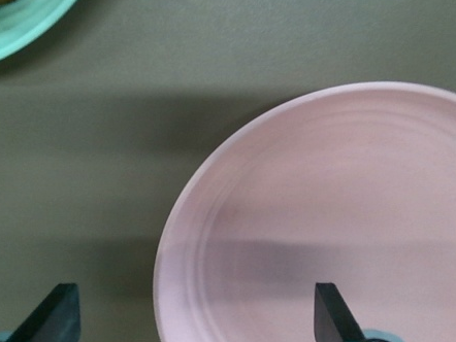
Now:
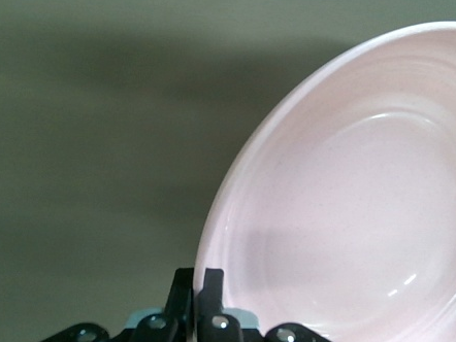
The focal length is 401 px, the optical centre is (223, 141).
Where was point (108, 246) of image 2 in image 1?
out of view
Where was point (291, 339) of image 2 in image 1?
on the gripper
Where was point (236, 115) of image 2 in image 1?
out of view
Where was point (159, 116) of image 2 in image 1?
out of view
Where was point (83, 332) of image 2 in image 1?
on the gripper
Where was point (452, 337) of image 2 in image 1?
out of view
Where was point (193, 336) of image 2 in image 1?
on the gripper
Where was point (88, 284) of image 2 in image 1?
out of view
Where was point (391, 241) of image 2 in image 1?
out of view
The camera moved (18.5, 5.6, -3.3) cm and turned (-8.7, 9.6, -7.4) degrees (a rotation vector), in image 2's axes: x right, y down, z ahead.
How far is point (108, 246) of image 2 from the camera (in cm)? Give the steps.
Same point in image 1: out of view, so can't triangulate
Depth by eye ≈ 29.8 cm
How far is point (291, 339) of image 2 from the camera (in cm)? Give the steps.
Same point in image 1: it moves with the camera, so can't triangulate
Depth by eye ≈ 10.6 cm
